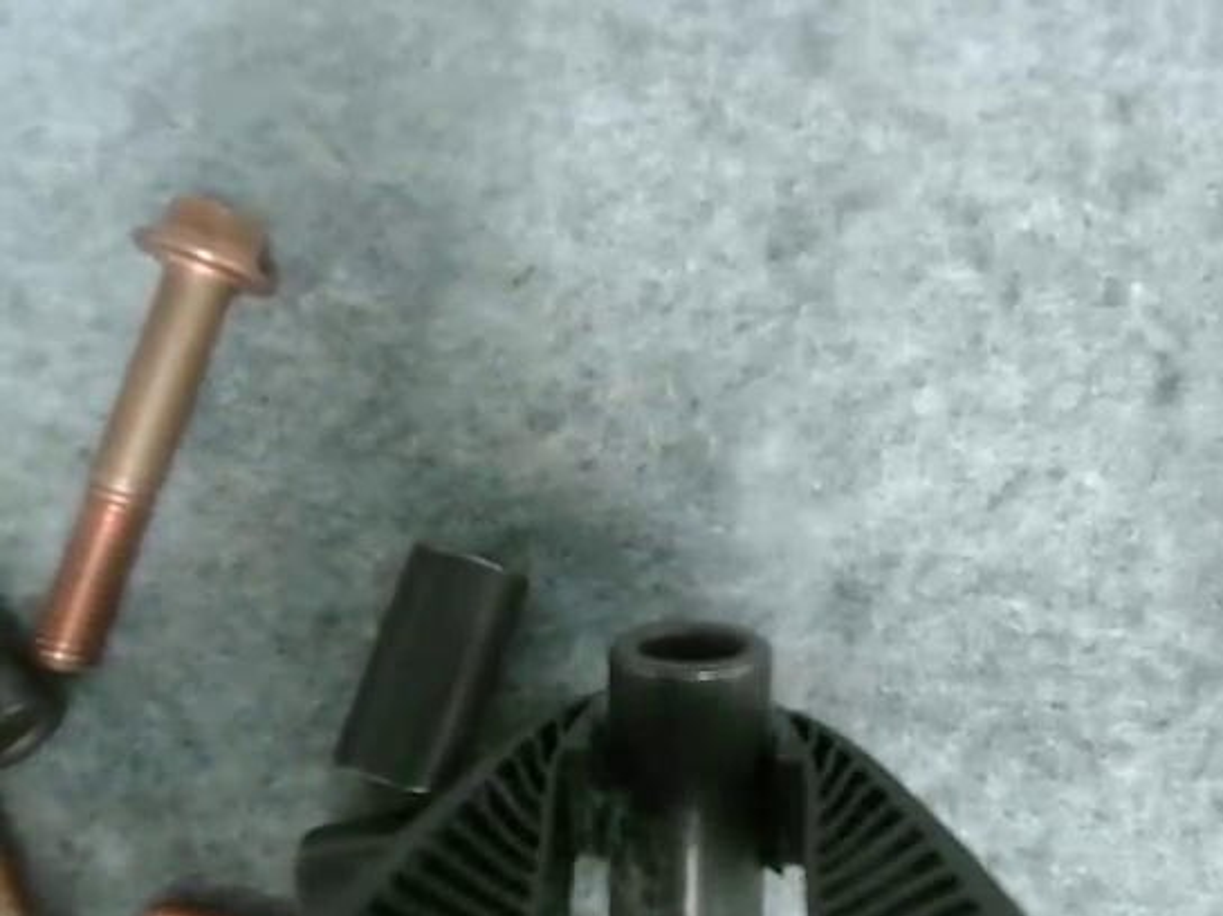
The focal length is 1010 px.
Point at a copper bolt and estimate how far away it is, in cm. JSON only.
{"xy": [212, 257], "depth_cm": 15.2}
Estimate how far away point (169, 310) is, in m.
0.15
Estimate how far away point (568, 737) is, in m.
0.12
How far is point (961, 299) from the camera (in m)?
0.16
